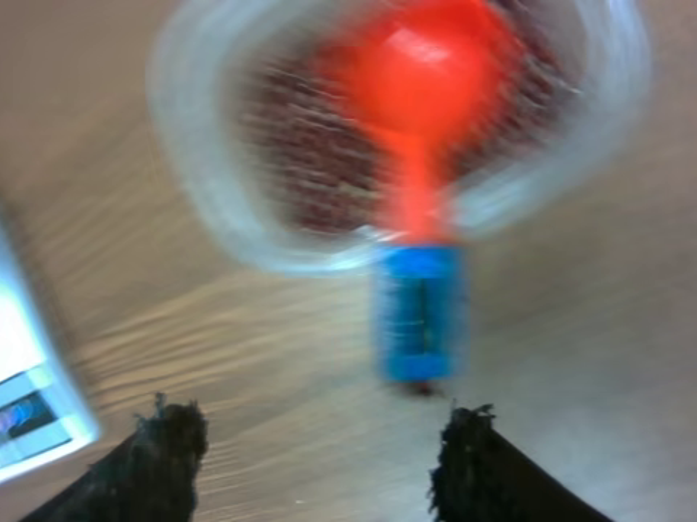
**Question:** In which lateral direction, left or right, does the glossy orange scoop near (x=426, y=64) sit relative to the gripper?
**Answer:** right

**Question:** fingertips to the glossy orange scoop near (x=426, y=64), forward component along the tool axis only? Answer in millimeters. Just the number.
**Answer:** 130

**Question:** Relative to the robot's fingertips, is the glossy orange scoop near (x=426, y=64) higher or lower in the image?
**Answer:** higher

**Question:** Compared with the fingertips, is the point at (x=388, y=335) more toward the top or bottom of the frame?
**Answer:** top

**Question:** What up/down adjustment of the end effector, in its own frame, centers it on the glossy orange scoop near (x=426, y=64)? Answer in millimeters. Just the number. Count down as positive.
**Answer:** -64

